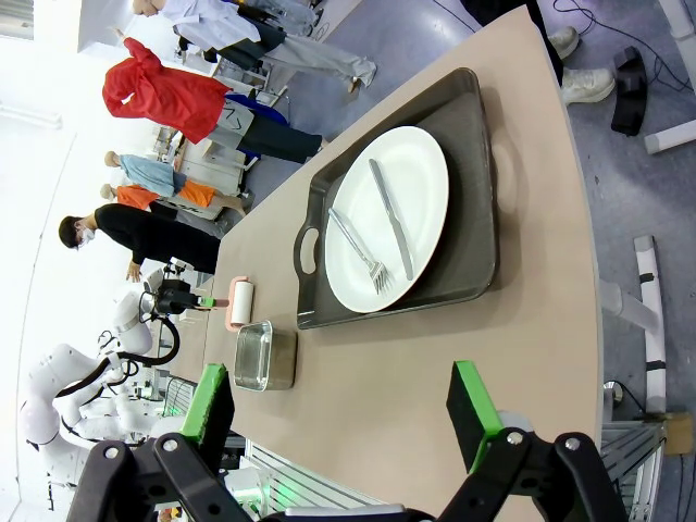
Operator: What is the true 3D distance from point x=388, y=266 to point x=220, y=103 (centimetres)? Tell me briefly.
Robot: Point x=220, y=103 lies at a distance from point x=388, y=266 of about 206.8 cm.
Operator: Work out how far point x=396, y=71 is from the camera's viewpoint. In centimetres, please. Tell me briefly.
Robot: The estimated depth of point x=396, y=71 from the camera is 229.9 cm.
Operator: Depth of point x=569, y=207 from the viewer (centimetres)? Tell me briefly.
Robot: Point x=569, y=207 is at a depth of 31.6 cm.
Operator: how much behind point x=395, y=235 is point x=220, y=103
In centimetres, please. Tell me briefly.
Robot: Behind point x=395, y=235, at a greater camera distance, sits point x=220, y=103, by 164.9 cm.
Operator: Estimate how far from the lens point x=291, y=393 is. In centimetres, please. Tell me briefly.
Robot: From where the picture was taken, point x=291, y=393 is about 66.6 cm away.
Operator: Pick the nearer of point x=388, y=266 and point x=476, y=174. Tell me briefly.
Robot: Out of point x=388, y=266 and point x=476, y=174, closest to the camera is point x=476, y=174.
